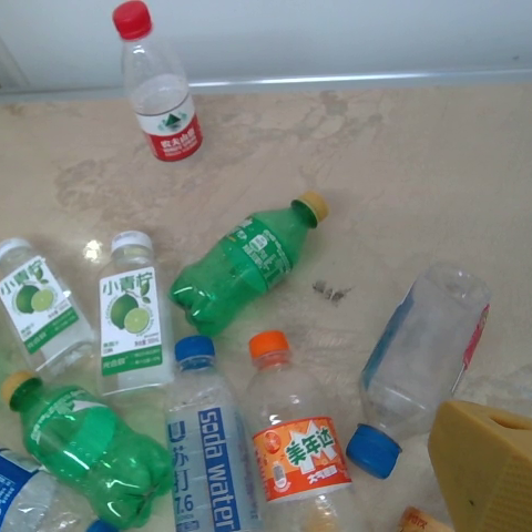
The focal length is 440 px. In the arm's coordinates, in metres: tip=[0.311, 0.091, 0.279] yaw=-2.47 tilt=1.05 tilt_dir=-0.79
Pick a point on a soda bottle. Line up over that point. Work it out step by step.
Soda bottle: at (422, 354)
Where the gripper would land: (280, 500)
Offset right in the picture ≈ 0.105 m
Offset up in the picture ≈ 0.088 m
Picture right, in the arm's axes = (cos(yaw), sin(yaw)) = (cos(-2.47), sin(-2.47)) = (-0.783, -0.622)
Picture up, in the arm's axes = (-sin(yaw), cos(yaw)) = (0.622, -0.783)
Move = offset right · picture right + offset up · picture up = 0.105 · (-0.783, -0.622) + 0.088 · (0.622, -0.783) = (-0.027, -0.134) m
Goal = tip + move = (0.311, 0.091) + (-0.027, -0.134) = (0.284, -0.043) m
Distance to move = √((-0.027)² + (-0.134)²) = 0.137 m
Lined up already (within 0.02 m)? 0.137 ≥ 0.02, so no
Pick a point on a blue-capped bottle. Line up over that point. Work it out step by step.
Blue-capped bottle: at (213, 490)
Where the gripper would land: (280, 500)
Offset right in the picture ≈ -0.041 m
Offset up in the picture ≈ 0.006 m
Picture right, in the arm's axes = (cos(yaw), sin(yaw)) = (cos(-2.47), sin(-2.47)) = (-0.783, -0.622)
Picture up, in the arm's axes = (-sin(yaw), cos(yaw)) = (0.622, -0.783)
Move = offset right · picture right + offset up · picture up = -0.041 · (-0.783, -0.622) + 0.006 · (0.622, -0.783) = (0.036, 0.021) m
Goal = tip + move = (0.311, 0.091) + (0.036, 0.021) = (0.347, 0.112) m
Distance to move = √(0.036² + 0.021²) = 0.042 m
Lined up already (within 0.02 m)? 0.042 ≥ 0.02, so no
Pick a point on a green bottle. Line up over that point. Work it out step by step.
Green bottle: at (259, 249)
Where the gripper would land: (280, 500)
Offset right in the picture ≈ -0.001 m
Offset up in the picture ≈ 0.181 m
Picture right, in the arm's axes = (cos(yaw), sin(yaw)) = (cos(-2.47), sin(-2.47)) = (-0.783, -0.622)
Picture up, in the arm's axes = (-sin(yaw), cos(yaw)) = (0.622, -0.783)
Move = offset right · picture right + offset up · picture up = -0.001 · (-0.783, -0.622) + 0.181 · (0.622, -0.783) = (0.113, -0.141) m
Goal = tip + move = (0.311, 0.091) + (0.113, -0.141) = (0.424, -0.050) m
Distance to move = √(0.113² + (-0.141)²) = 0.181 m
Lined up already (within 0.02 m)? 0.181 ≥ 0.02, so no
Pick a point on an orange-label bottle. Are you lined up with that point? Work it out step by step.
Orange-label bottle: at (299, 453)
Where the gripper would land: (280, 500)
Offset right in the picture ≈ 0.014 m
Offset up in the picture ≈ 0.026 m
Picture right, in the arm's axes = (cos(yaw), sin(yaw)) = (cos(-2.47), sin(-2.47)) = (-0.783, -0.622)
Picture up, in the arm's axes = (-sin(yaw), cos(yaw)) = (0.622, -0.783)
Move = offset right · picture right + offset up · picture up = 0.014 · (-0.783, -0.622) + 0.026 · (0.622, -0.783) = (0.005, -0.029) m
Goal = tip + move = (0.311, 0.091) + (0.005, -0.029) = (0.316, 0.062) m
Distance to move = √(0.005² + (-0.029)²) = 0.029 m
Lined up (within 0.02 m)? 0.029 ≥ 0.02, so no
